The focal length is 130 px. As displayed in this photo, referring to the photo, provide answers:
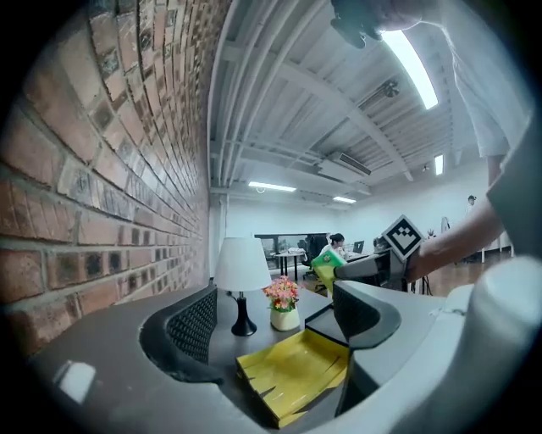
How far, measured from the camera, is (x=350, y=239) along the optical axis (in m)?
4.440

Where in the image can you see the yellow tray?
(293,374)

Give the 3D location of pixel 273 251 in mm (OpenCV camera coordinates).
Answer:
(-22, 1146, 4137)

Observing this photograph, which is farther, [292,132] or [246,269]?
[292,132]

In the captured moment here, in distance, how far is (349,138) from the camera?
201.0 centimetres

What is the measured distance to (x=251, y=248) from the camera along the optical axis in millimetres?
418

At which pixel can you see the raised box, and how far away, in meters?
(328, 262), 0.242 meters

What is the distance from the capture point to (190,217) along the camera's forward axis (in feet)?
3.340

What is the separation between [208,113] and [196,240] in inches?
56.75

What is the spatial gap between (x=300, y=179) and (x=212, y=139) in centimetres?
239.9

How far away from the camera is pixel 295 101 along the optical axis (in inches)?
57.25

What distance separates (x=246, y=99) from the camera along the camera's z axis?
1.052m

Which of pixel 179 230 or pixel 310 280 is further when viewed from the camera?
pixel 310 280

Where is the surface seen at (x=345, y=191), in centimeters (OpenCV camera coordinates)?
(254.5, -88.5, 417.7)

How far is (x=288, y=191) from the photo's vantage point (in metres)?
4.150

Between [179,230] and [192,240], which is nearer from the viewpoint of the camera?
[179,230]

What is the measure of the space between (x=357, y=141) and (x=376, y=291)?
2.951 meters

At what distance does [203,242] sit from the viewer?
2140mm

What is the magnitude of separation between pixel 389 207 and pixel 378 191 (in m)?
0.720
